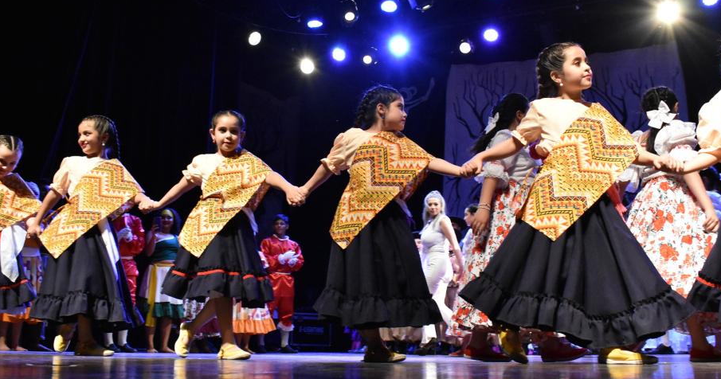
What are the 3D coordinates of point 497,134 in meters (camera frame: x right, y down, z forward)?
(0.77, -0.31, 4.27)

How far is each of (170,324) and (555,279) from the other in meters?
5.43

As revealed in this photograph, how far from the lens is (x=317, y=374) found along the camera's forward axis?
255 cm

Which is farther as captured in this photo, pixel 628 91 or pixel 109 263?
pixel 628 91

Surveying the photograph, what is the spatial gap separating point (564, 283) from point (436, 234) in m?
4.64

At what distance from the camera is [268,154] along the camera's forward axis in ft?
34.6

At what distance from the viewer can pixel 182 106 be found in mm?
8682

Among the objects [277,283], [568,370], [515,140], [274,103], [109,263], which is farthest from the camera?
[274,103]

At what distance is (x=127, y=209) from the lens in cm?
499

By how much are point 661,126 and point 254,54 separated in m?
6.39

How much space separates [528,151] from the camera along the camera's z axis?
4.18 meters

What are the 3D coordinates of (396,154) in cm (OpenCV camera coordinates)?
(18, -18, 389)

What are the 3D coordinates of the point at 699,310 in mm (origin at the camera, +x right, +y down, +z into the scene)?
(1496, 536, 3354)

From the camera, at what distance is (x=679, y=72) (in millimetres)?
8780

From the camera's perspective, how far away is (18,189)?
572 cm

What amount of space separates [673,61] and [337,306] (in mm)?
6691

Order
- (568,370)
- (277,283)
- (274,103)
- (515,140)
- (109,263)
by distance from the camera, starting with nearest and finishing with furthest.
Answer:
(568,370)
(515,140)
(109,263)
(277,283)
(274,103)

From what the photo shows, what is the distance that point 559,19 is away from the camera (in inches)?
359

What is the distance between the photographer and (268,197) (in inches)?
410

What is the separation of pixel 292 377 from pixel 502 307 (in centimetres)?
120

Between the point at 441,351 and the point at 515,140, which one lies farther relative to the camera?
the point at 441,351

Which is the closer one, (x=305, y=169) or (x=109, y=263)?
(x=109, y=263)

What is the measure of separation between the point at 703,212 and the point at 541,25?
5102 millimetres
